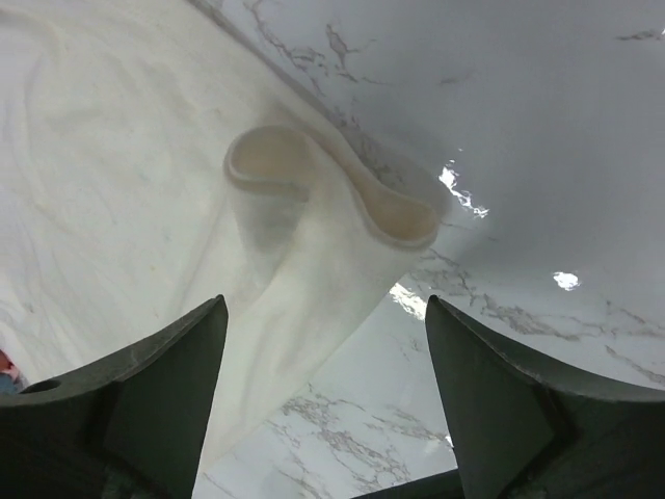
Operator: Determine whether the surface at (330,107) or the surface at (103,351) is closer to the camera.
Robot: The surface at (330,107) is closer.
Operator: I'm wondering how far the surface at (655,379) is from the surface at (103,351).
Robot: Around 42.5 cm.
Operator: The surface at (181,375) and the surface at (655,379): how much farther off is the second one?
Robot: 3.8 cm.
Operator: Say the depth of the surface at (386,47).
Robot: 12.7 cm, roughly.
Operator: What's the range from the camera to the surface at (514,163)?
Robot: About 12.7 cm.
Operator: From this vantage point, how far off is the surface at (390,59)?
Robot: 12.8 cm from the camera.
